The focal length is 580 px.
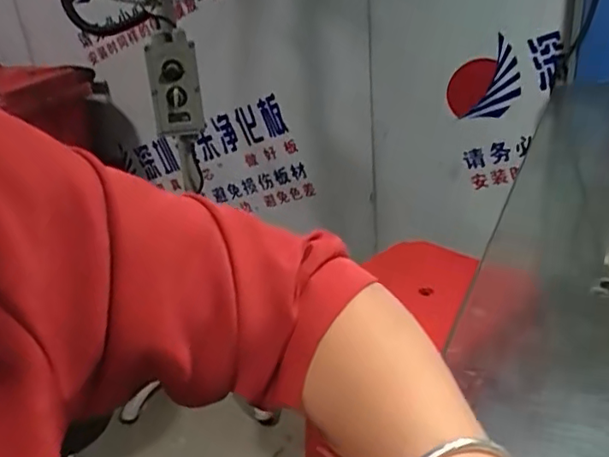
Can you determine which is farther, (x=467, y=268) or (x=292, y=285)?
(x=467, y=268)

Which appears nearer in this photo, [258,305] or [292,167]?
[258,305]

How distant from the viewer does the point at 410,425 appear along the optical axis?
0.858 ft

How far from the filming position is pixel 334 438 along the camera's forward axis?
0.919ft

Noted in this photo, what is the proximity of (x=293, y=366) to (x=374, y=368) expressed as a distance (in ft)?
0.134

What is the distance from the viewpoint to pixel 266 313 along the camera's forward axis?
0.286m

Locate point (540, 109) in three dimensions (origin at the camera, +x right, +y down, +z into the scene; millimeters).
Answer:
(494, -248, 1224)

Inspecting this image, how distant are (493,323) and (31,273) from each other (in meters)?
1.007

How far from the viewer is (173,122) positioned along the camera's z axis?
4.509 ft

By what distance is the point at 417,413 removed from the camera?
262mm

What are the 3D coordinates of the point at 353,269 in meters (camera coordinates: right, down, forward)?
(0.027, 0.023, 0.324)

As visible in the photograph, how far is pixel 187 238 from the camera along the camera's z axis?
0.862ft

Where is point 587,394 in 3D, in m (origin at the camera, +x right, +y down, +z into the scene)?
(0.188, 0.111, 0.388)

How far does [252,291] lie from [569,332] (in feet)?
3.030

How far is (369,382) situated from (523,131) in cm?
118.4

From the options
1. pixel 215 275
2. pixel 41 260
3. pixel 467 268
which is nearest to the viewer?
pixel 41 260

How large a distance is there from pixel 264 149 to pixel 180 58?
560 millimetres

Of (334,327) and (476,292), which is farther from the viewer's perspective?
(476,292)

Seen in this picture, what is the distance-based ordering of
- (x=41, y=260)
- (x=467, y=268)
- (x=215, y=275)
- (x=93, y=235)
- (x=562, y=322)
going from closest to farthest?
1. (x=41, y=260)
2. (x=93, y=235)
3. (x=215, y=275)
4. (x=562, y=322)
5. (x=467, y=268)

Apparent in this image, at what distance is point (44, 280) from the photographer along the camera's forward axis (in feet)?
0.647

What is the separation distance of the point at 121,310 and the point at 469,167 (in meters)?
1.395

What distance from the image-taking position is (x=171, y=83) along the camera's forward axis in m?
1.331

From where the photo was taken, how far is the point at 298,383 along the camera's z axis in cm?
29.0
